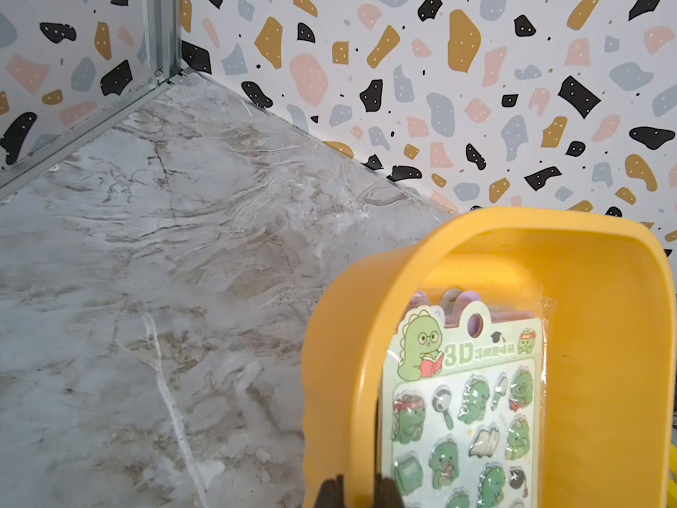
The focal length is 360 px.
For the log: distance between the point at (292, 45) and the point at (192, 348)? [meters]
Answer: 0.39 m
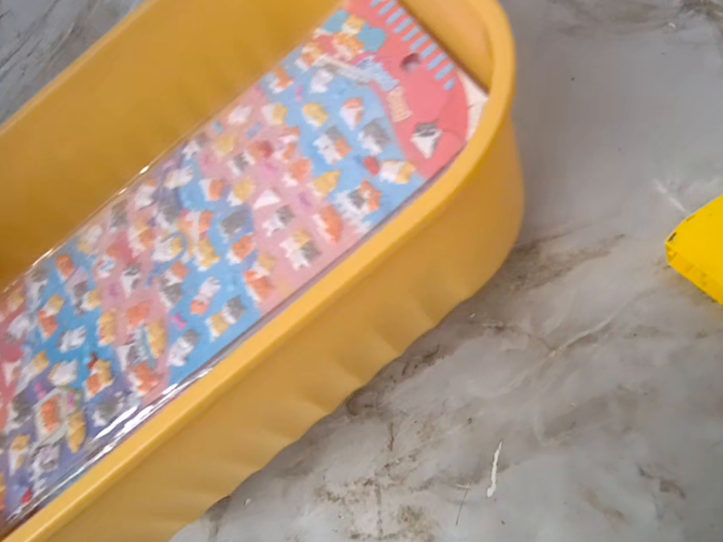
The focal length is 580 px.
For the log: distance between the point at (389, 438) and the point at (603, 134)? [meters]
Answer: 0.14 m
